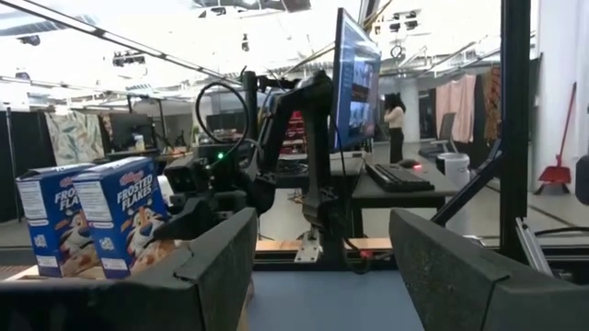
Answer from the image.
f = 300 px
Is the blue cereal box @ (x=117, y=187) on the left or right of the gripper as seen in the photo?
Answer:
left
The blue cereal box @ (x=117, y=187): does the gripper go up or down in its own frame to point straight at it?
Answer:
down
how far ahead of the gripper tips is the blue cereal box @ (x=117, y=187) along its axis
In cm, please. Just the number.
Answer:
18.9
